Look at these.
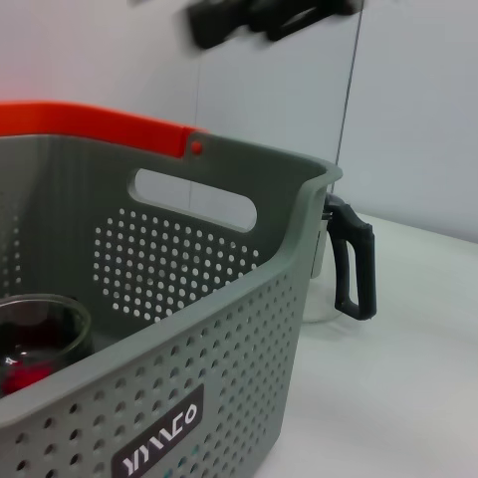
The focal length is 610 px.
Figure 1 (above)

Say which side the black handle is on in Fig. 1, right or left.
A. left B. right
B

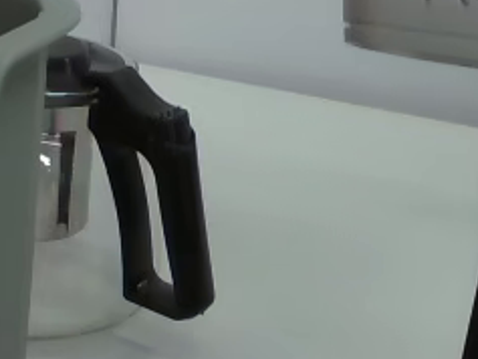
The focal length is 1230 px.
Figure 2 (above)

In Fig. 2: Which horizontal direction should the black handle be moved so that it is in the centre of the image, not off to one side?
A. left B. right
B

